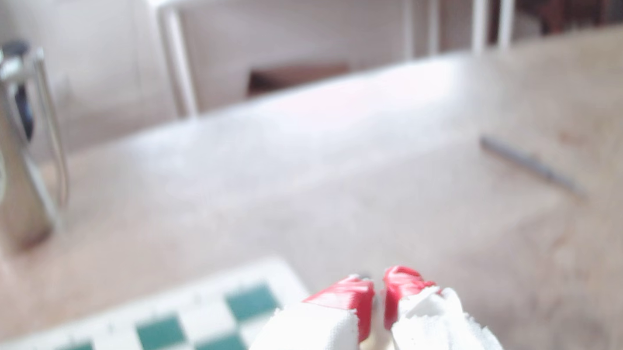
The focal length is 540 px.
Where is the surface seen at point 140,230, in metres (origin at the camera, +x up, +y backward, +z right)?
(-0.050, -0.467, -0.156)

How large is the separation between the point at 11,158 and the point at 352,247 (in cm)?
30.7

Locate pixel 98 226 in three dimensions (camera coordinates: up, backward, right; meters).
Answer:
(-0.049, -0.475, -0.202)

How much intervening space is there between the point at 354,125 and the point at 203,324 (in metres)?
0.30

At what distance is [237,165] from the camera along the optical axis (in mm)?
543

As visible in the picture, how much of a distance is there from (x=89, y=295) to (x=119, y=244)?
65 mm

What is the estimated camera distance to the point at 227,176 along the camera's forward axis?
52.8cm

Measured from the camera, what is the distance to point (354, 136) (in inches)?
22.48

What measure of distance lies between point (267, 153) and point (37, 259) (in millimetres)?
263

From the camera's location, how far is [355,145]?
0.56 m

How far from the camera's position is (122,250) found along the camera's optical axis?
0.45 meters

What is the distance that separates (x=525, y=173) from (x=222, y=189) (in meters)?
0.29

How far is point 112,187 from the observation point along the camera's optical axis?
527 mm

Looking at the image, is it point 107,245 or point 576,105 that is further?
point 576,105

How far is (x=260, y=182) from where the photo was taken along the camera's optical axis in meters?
0.51

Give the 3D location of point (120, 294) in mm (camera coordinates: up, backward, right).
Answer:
(-96, -400, -154)

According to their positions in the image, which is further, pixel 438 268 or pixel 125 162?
pixel 125 162

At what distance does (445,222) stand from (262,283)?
0.537 ft

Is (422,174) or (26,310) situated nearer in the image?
(26,310)

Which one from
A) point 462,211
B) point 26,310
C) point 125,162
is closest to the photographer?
point 26,310

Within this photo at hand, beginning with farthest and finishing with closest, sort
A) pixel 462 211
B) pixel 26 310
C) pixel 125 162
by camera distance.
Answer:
pixel 125 162 → pixel 462 211 → pixel 26 310

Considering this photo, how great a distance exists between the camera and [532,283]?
1.239ft

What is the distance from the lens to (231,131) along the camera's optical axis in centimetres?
60.1
